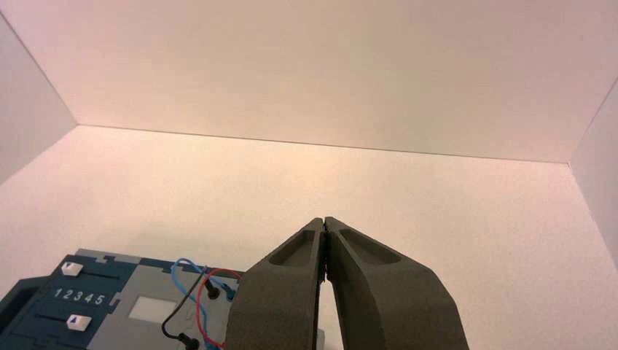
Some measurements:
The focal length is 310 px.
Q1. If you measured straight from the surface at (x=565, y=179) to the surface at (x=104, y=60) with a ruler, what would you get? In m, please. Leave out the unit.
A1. 0.913

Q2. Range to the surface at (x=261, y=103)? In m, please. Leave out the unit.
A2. 0.624

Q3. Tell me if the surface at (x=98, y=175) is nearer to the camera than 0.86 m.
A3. Yes.

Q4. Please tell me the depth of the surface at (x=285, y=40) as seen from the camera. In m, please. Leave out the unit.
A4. 0.522

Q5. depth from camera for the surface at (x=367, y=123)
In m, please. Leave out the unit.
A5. 0.595

